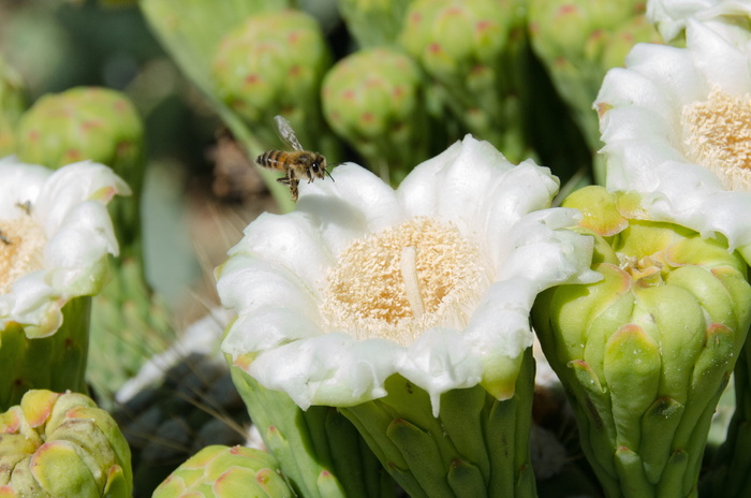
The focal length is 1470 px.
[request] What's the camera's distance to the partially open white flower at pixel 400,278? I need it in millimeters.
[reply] 265 millimeters.
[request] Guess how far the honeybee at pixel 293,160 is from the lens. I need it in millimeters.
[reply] 278 millimeters.
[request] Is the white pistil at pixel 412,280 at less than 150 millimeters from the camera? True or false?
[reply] False.
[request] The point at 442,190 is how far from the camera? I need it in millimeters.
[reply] 266 millimeters.
